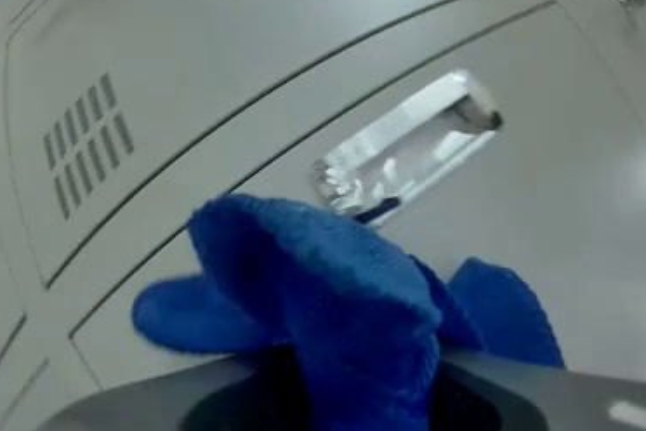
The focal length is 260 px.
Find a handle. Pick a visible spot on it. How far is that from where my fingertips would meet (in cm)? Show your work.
Where the fingertips would meet: pixel (366, 325), depth ≈ 11.0 cm
Handle: pixel (395, 159), depth ≈ 12.6 cm
Ahead = object depth - fingertip depth = 12.6 - 11.0 = 1.6 cm
Right of the fingertips ≈ 1.5 cm
Down from the fingertips ≈ -7.6 cm
Total distance = sqrt(ahead^2 + right^2 + down^2) = sqrt(1.6^2 + 1.5^2 + (-7.6)^2) = 7.9 cm
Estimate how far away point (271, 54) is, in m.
0.13
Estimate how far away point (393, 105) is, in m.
0.13
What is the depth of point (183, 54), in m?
0.13
